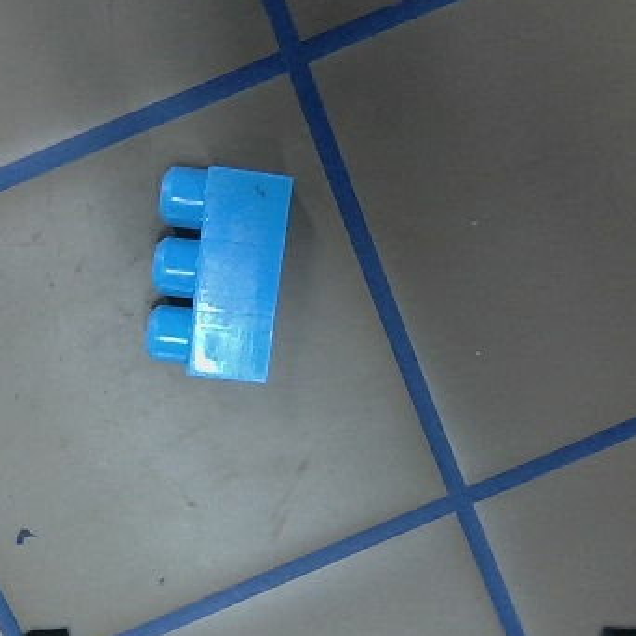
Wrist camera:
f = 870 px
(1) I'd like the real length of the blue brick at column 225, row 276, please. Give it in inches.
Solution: Roughly 3.8 inches.
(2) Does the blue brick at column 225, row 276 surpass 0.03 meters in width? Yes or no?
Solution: Yes.
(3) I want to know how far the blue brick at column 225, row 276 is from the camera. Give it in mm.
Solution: Roughly 398 millimeters.
